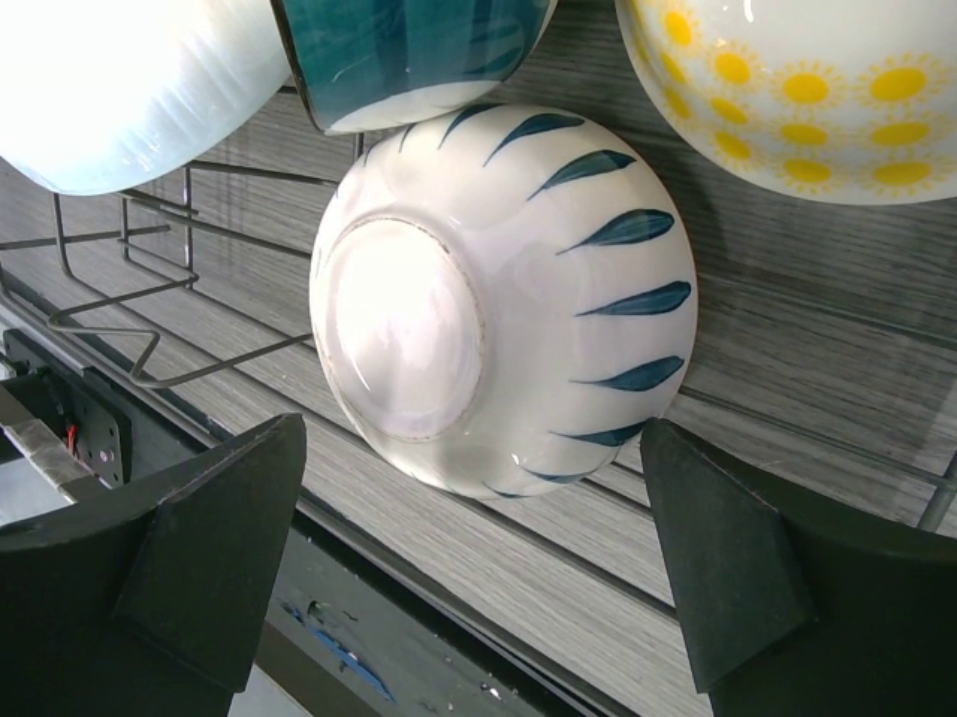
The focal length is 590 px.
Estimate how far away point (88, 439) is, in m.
0.46
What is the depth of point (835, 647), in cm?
6.8
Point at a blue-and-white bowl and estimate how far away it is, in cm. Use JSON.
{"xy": [503, 292], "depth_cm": 11.6}
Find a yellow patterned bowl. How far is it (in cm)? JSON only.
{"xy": [823, 100], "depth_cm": 9.0}
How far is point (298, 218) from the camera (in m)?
0.27
